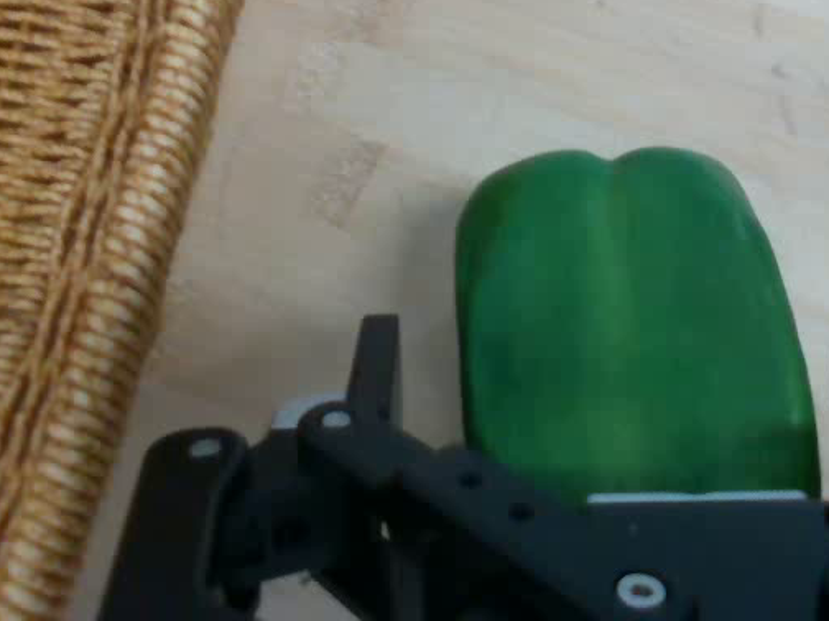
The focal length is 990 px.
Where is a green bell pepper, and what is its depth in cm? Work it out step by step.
Pixel: (629, 309)
Edge pixels: (460, 331), (791, 319)
Apparent size = √((791 − 460)² + (331 − 319)²) = 331 px
True size ≈ 5.9 cm
Depth = focal length × true size / apparent size = 990 × 5.9 / 331 = 17.6 cm
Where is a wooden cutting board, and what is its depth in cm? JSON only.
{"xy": [505, 30], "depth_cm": 25.3}
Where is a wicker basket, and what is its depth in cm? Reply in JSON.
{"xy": [63, 161], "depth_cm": 23.3}
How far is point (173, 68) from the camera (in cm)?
22.9
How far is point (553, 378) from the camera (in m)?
0.171
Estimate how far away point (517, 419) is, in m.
0.169
